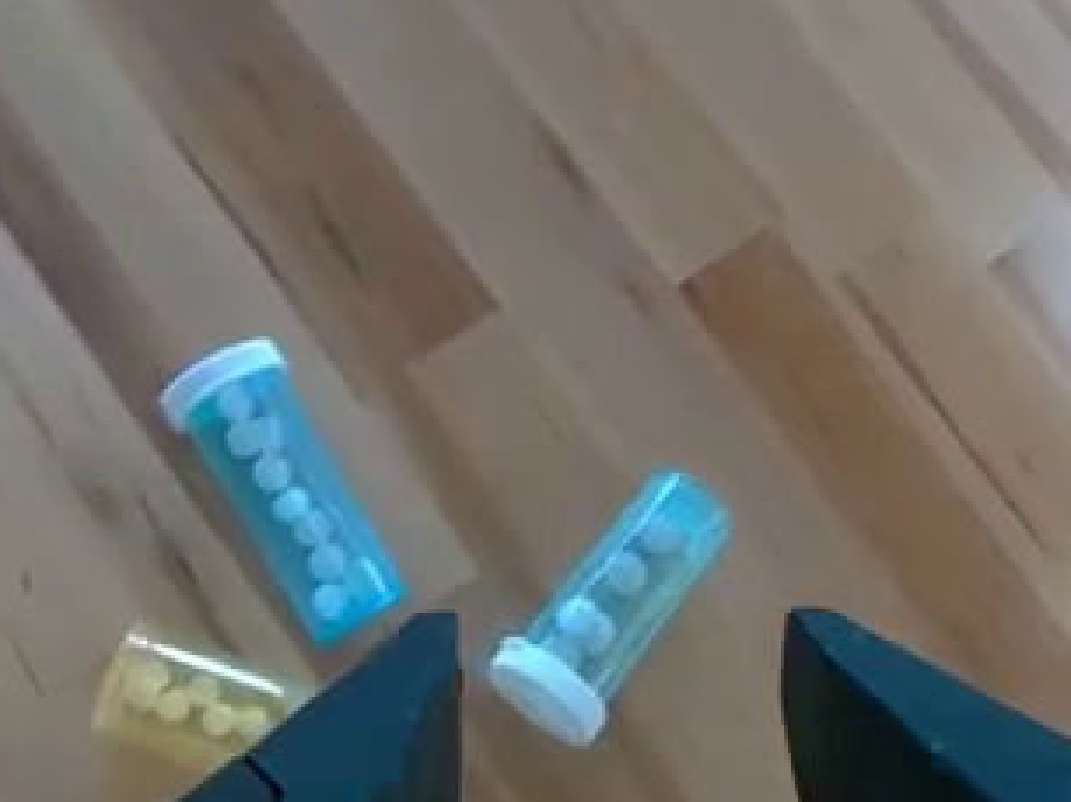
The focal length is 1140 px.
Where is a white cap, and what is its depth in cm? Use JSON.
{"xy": [530, 674], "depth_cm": 23.4}
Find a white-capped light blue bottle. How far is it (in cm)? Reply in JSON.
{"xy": [225, 404], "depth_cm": 24.1}
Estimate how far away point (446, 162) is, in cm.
29.0
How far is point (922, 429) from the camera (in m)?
0.307
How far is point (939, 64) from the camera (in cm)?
35.0
